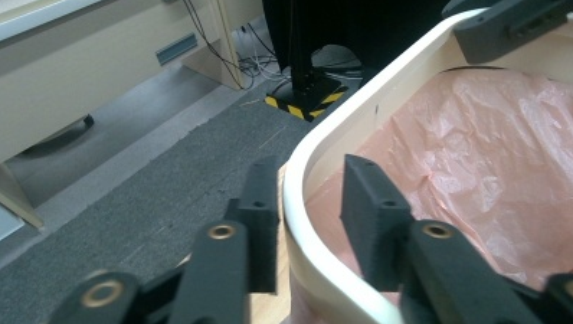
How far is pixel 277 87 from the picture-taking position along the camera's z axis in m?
1.738

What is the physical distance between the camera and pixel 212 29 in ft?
4.927

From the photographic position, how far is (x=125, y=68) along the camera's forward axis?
128.8cm

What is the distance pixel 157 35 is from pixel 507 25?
142.6 centimetres

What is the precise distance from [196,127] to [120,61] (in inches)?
18.76

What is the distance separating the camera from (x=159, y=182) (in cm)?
138.0

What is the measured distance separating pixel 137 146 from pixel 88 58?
513 mm

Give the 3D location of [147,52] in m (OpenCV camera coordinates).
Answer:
(-0.597, -0.469, 1.323)

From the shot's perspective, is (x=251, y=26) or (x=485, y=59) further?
(x=251, y=26)

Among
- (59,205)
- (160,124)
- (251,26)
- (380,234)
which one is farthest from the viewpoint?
(251,26)

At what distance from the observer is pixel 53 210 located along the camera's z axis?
1339 millimetres

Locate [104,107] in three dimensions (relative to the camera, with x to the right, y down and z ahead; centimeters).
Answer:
(-109.6, -32.9, 184.7)

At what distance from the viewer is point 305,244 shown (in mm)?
76

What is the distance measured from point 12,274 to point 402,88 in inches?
60.98

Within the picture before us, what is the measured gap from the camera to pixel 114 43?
120.7 centimetres

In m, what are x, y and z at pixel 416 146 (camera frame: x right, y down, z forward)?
(0.074, -0.009, 0.178)

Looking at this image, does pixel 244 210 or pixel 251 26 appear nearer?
pixel 244 210

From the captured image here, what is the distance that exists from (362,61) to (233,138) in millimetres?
782

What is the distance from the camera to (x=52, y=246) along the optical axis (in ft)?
3.978

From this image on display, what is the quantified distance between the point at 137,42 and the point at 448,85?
1.374 meters

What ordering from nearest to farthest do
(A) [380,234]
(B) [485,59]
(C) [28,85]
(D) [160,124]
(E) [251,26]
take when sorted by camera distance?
(A) [380,234]
(B) [485,59]
(C) [28,85]
(D) [160,124]
(E) [251,26]

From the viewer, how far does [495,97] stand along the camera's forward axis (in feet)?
0.574

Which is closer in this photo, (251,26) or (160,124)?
(160,124)
